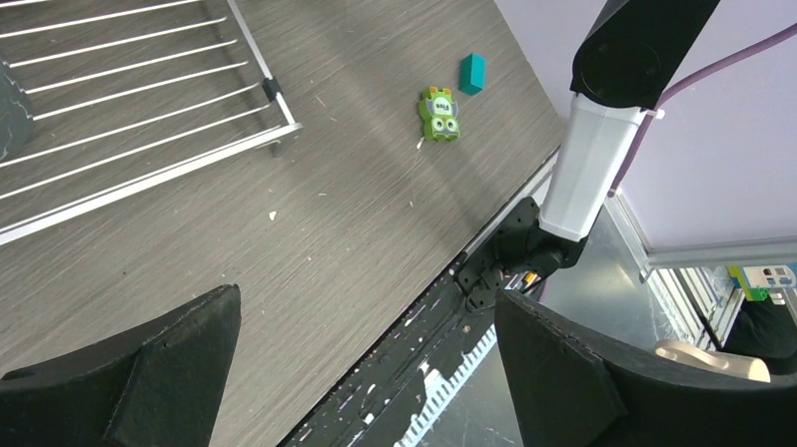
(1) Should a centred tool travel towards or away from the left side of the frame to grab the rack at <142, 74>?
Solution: Towards
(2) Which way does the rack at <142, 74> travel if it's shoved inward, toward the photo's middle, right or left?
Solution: Right
